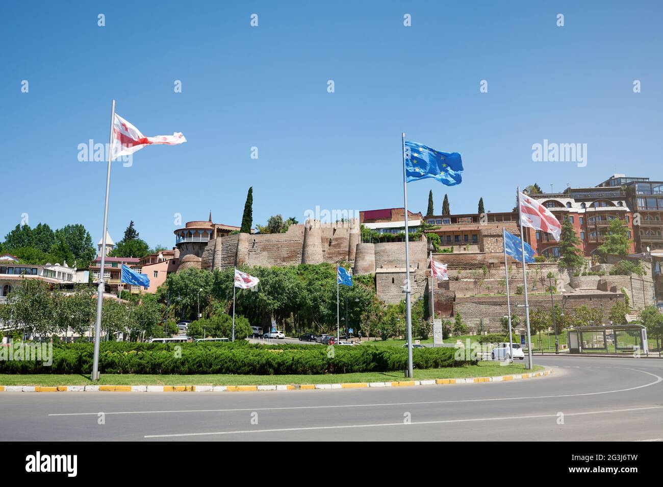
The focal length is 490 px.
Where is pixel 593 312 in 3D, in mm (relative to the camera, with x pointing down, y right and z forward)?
(7995, 30299, 57125)

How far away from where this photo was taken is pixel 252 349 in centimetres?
2166

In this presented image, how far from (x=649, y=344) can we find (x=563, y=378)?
3711cm

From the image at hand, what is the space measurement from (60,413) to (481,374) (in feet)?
51.4

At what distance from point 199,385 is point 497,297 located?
53.2 metres

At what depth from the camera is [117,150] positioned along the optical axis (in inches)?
690

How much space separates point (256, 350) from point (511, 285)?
177 feet

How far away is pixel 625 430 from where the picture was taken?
353 inches

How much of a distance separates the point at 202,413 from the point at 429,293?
58262 mm

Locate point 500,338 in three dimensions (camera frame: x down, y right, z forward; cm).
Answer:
(893, 1583, 4638)

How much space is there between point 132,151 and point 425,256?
65.0 m

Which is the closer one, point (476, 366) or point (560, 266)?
point (476, 366)

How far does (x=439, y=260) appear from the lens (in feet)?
251

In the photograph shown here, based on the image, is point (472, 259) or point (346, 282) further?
point (472, 259)

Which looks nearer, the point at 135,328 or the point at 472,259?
the point at 135,328

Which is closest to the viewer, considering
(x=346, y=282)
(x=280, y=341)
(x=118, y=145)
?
(x=118, y=145)

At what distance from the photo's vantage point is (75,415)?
10.3 meters

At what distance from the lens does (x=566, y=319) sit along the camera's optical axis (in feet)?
185

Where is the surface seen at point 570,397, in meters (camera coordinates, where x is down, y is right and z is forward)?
(4.45, 6.91, 14.29)

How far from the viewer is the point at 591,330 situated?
39938 mm

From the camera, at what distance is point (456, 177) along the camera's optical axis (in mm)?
19656

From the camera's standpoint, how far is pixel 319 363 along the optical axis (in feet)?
64.0
